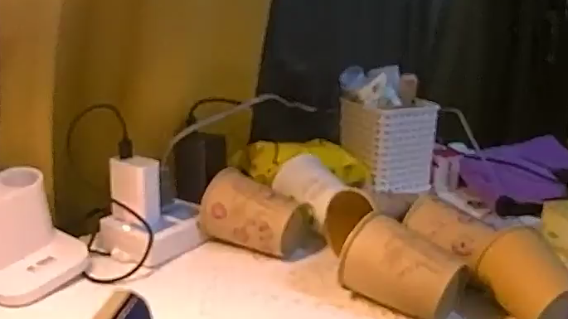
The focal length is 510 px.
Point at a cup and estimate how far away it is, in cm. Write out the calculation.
Location: (387, 263)
Opposite edges: (384, 305), (419, 235)
Span in the image = sqrt((419 - 384)**2 + (305 - 235)**2) = 78 px
True span ~ 6.0 cm
Depth = focal length * true span / span in the image = 510 * 6.0 / 78 = 39.2 cm
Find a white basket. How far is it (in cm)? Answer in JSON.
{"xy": [391, 139], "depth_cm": 62.1}
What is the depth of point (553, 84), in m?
1.226
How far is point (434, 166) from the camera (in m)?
0.679
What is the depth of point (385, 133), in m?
0.613
